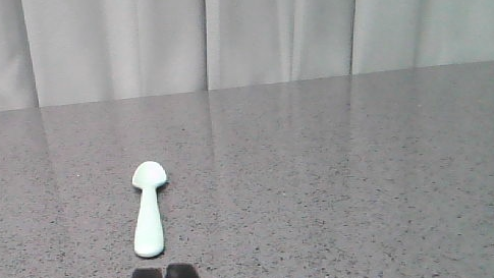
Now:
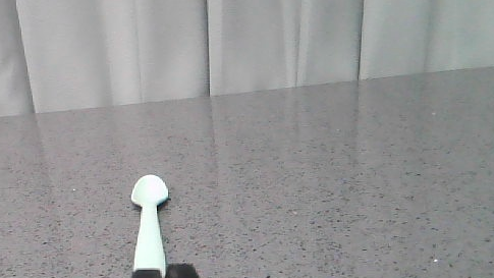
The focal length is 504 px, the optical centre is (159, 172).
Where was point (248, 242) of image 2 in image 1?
[239, 220]
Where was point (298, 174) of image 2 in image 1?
[289, 161]
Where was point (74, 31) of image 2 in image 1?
[77, 27]
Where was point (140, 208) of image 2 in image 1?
[140, 191]
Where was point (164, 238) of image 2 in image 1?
[163, 217]
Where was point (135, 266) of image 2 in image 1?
[136, 240]
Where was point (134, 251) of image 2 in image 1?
[135, 228]
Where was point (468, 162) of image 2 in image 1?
[447, 149]
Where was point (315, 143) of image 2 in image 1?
[306, 132]
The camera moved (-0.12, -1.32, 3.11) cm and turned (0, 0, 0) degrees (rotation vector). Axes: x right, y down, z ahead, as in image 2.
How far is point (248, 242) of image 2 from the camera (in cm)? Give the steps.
In image 1: (239, 220)
Lens distortion: small
With the camera's turn undone = (239, 220) rotated by (0, 0, 0) degrees = (239, 220)
Parallax in y = 220 - 242 = -22 px
Pixels from centre = 220 - 172 = 48 px
Depth = (focal length × move down - pixels from centre × move ahead) / parallax = (504 × (-1.32) - 48 × 3.11) / (-22) = (-665.28 - 149.28) / (-22) = -814.56 / (-22) = 37.0 cm
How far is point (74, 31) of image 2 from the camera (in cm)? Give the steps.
In image 1: (77, 27)
Lens distortion: small
With the camera's turn undone = (77, 27) rotated by (0, 0, 0) degrees = (77, 27)
Parallax in y = 27 - 31 = -4 px, too small to triangulate
Depth by eye ≈ 74.2 cm
